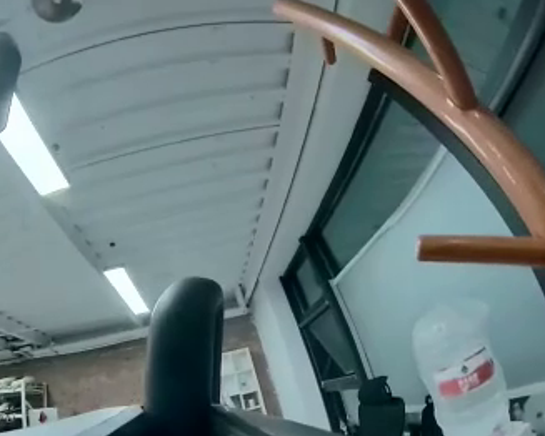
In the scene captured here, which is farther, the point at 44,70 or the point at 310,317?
the point at 310,317

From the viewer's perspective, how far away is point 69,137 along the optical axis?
1291 millimetres

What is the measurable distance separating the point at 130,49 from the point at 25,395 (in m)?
4.71

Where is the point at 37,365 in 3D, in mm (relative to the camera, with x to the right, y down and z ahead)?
(-4113, 2567, 2645)

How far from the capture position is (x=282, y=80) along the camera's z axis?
1.79 meters

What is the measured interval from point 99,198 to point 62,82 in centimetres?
97.0

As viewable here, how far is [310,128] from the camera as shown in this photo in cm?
189.4

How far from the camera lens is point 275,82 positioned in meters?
1.77

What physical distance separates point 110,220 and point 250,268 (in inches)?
83.66

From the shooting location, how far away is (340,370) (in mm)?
2664

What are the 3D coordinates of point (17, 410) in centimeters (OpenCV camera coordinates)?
(-373.4, 288.3, 173.7)

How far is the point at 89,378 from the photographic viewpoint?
2.84 meters

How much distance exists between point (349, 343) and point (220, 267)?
1926 millimetres

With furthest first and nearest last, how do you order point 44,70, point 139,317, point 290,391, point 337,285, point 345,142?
point 139,317, point 290,391, point 337,285, point 345,142, point 44,70

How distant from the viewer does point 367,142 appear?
6.513 ft

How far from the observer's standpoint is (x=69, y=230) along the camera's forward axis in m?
1.64

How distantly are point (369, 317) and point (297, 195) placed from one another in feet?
3.94

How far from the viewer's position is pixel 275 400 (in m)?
3.38

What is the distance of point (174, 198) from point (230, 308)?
8.449 feet

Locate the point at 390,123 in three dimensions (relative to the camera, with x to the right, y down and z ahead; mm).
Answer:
(805, -635, 1768)

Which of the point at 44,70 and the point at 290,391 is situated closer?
the point at 44,70

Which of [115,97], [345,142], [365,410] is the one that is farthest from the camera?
[345,142]

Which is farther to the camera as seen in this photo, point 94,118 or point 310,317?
point 310,317
